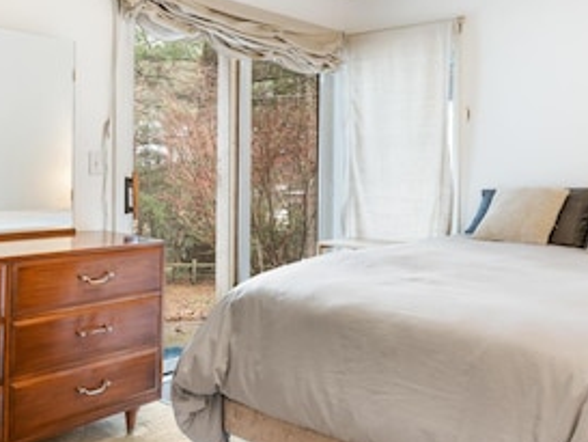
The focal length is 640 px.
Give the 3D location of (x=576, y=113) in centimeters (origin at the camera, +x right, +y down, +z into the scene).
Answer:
(163, -62, 351)

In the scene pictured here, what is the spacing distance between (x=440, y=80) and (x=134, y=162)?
1.99 m

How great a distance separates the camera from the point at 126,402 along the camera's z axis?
2.76 m

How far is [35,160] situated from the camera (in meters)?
2.98

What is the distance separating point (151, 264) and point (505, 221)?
184 cm

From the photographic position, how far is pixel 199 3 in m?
3.50

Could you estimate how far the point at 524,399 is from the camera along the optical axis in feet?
5.06

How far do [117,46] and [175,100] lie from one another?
2.54 ft

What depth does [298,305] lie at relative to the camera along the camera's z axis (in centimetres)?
214

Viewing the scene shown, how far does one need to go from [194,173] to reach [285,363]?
2225mm

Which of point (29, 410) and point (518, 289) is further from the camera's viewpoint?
point (29, 410)

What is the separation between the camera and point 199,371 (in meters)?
2.34

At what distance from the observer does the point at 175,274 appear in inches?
168

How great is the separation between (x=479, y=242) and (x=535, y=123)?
90cm

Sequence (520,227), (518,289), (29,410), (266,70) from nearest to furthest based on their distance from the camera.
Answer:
(518,289), (29,410), (520,227), (266,70)

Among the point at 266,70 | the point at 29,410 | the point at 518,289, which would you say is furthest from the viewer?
the point at 266,70

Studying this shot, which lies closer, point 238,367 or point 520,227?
point 238,367

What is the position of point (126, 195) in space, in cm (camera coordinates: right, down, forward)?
(-85, -14, 335)

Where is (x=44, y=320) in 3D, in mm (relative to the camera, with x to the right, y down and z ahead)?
(-912, 356, 2485)

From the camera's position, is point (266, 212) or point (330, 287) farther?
point (266, 212)

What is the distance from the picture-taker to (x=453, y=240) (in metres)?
3.40

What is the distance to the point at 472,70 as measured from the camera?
394cm

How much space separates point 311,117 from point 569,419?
3.46 metres
